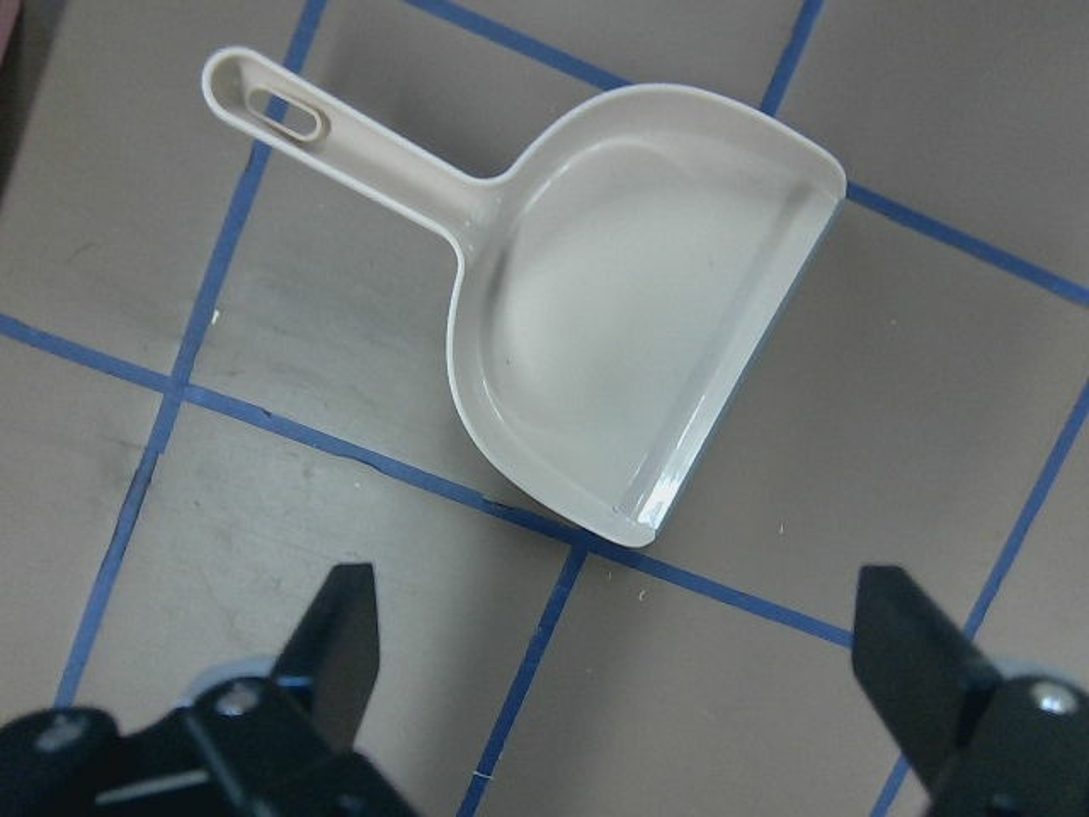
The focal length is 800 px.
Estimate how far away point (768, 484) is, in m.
0.46
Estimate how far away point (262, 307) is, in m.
0.42
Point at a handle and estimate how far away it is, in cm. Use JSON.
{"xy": [250, 92], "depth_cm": 40.7}
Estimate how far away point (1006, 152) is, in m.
0.44
